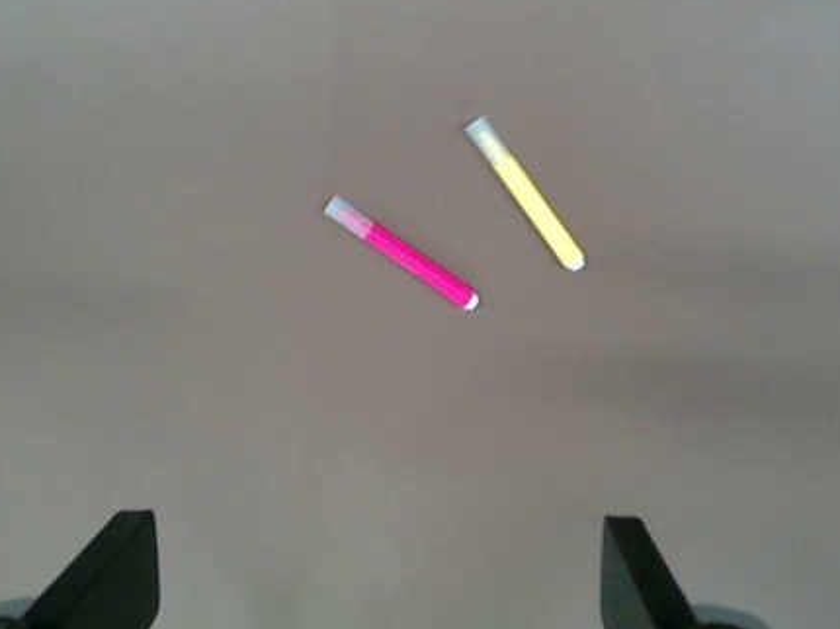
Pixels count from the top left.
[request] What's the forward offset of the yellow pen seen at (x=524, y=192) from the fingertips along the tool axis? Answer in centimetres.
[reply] Approx. 38.7cm.
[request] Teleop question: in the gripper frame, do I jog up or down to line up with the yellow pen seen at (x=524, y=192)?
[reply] Up.
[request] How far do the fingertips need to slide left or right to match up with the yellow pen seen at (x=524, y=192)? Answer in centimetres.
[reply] 7.7cm to the right.
